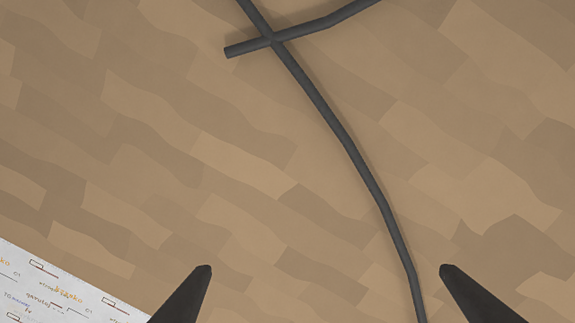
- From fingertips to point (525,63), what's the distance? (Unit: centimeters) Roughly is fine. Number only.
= 12
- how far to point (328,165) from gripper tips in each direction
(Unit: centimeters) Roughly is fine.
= right by 1, up by 2, forward by 6
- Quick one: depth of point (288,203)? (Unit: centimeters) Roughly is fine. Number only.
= 17
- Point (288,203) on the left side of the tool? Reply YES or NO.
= YES
